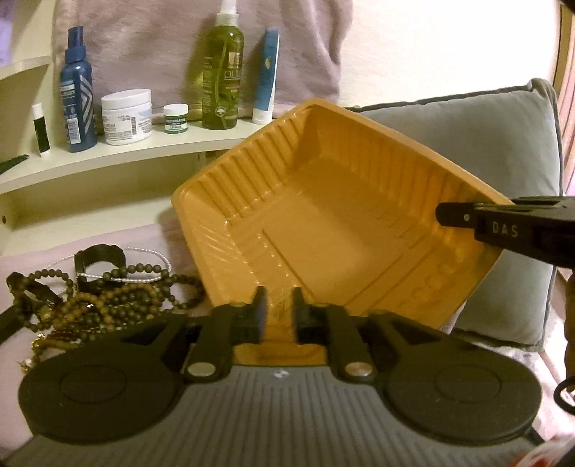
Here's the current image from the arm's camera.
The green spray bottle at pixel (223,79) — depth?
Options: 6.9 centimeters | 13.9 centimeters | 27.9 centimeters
27.9 centimeters

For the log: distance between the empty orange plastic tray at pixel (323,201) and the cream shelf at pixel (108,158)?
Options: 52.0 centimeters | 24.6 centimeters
24.6 centimeters

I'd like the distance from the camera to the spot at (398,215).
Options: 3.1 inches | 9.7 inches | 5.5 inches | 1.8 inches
9.7 inches

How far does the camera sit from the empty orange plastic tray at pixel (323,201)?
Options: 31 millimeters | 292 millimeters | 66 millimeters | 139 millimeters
292 millimeters

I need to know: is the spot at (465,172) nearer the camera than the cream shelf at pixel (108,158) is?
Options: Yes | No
Yes

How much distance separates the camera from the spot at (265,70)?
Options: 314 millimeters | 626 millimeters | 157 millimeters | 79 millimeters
314 millimeters

